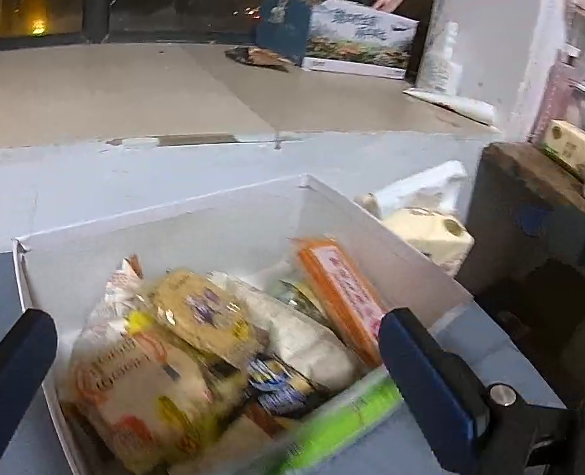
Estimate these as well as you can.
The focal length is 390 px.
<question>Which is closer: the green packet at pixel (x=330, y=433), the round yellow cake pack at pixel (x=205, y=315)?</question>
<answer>The green packet.</answer>
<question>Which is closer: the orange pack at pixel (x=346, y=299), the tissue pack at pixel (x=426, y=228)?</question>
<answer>The orange pack.</answer>
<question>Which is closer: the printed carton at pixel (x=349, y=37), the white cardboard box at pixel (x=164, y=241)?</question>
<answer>The white cardboard box.</answer>
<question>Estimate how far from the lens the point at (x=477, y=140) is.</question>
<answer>66.6 cm.</answer>
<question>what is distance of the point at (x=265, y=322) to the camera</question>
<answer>31.1 cm.</answer>
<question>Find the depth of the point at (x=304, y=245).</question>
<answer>34.1 cm.</answer>
